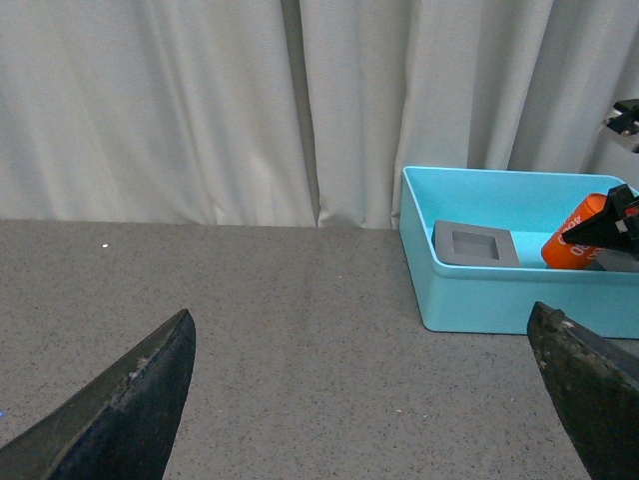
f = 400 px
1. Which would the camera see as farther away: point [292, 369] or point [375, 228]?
point [375, 228]
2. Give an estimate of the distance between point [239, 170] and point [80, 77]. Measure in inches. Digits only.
9.2
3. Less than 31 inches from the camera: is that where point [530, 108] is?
Yes.
